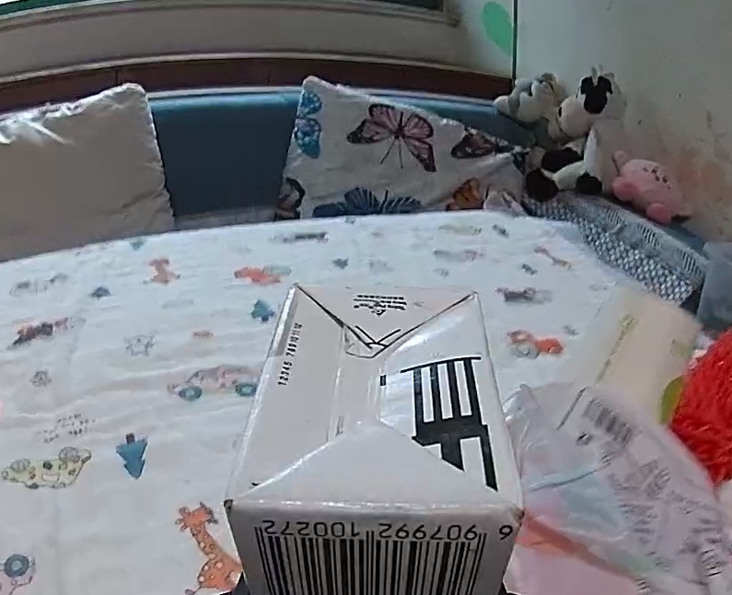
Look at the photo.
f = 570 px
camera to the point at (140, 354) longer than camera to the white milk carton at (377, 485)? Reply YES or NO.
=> YES
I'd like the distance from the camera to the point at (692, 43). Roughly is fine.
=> About 115 cm
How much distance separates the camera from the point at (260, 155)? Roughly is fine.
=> About 121 cm
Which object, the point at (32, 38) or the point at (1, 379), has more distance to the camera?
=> The point at (32, 38)
